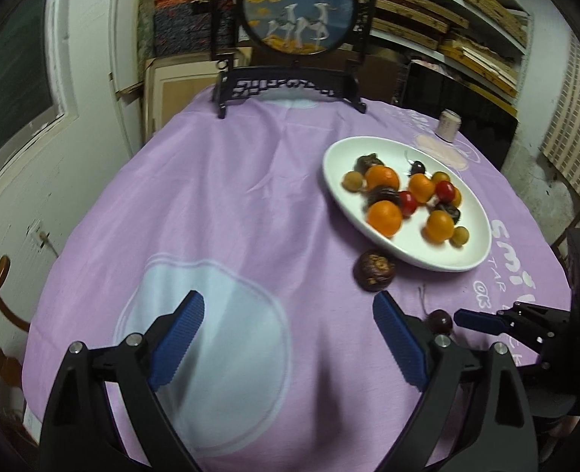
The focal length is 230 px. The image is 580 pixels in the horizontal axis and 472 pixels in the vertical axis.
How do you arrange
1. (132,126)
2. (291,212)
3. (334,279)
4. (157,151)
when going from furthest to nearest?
(132,126)
(157,151)
(291,212)
(334,279)

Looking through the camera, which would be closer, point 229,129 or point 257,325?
point 257,325

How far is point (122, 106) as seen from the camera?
912 millimetres

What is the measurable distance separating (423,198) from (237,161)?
26.0cm

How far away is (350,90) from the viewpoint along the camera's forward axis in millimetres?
538

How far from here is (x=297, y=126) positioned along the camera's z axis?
0.42 metres

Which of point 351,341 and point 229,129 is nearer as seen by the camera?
point 351,341

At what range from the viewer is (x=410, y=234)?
245 millimetres

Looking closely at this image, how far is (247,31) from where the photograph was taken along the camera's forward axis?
1.108 ft

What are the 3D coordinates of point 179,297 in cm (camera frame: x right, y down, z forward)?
(-9.0, 5.1, 16.8)

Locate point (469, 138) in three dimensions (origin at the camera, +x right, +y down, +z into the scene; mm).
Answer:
(1170, -620, 1068)

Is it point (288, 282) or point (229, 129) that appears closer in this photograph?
point (288, 282)

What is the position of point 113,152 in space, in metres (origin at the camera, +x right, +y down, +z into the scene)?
(-1.010, -0.469, 0.973)

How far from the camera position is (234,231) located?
0.22 meters

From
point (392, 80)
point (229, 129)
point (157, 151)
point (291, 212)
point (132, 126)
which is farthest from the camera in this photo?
point (132, 126)

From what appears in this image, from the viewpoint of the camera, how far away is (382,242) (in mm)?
197

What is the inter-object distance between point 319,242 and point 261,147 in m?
0.20

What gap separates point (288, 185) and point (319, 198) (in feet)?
0.16

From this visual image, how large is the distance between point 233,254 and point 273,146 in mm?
210

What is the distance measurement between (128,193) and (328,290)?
0.873 ft

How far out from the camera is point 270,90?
0.49 m

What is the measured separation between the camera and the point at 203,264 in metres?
0.19

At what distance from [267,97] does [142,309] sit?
54.1 cm
